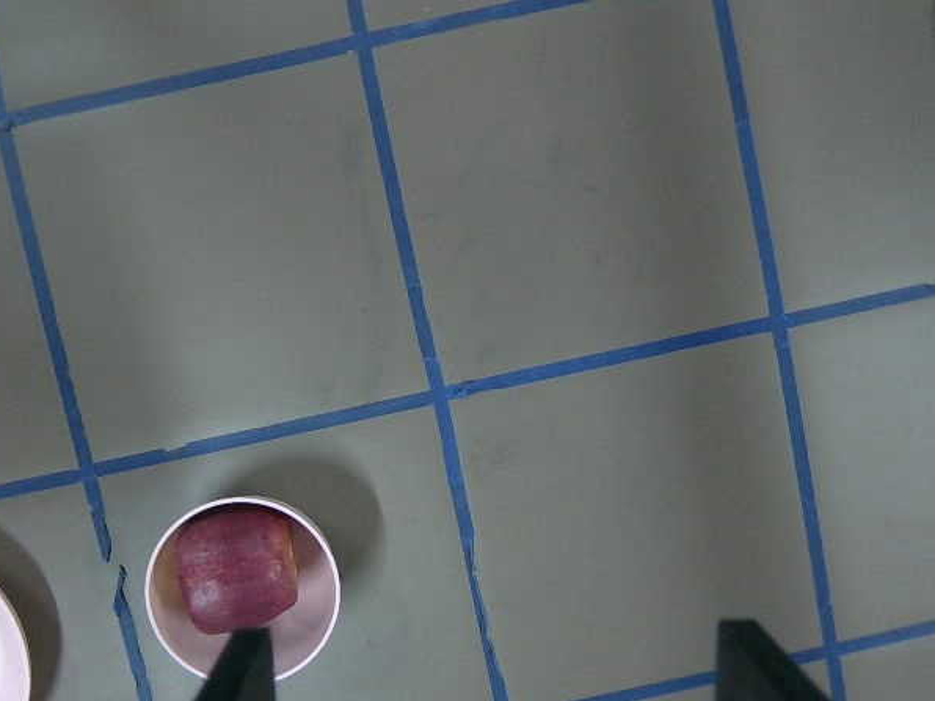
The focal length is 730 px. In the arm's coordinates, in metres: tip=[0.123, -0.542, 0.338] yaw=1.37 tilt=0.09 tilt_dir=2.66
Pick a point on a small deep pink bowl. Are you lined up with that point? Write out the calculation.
Small deep pink bowl: at (301, 631)
Going straight down, the gripper lands at: (447, 454)
Offset right in the picture: about -0.098 m
Offset up in the picture: about -0.113 m
Picture right, in the arm's axes = (cos(yaw), sin(yaw)) = (cos(1.37), sin(1.37)) = (0.199, 0.980)
Picture up, in the arm's axes = (-sin(yaw), cos(yaw)) = (-0.980, 0.199)
Move = offset right * picture right + offset up * picture up = -0.098 * (0.199, 0.980) + (-0.113) * (-0.980, 0.199) = (0.091, -0.119) m
Goal = tip + move = (0.123, -0.542) + (0.091, -0.119) = (0.214, -0.661) m
Distance to move = sqrt(0.091^2 + (-0.119)^2) = 0.150 m
Lined up (within 0.02 m)? 0.150 >= 0.02, so no
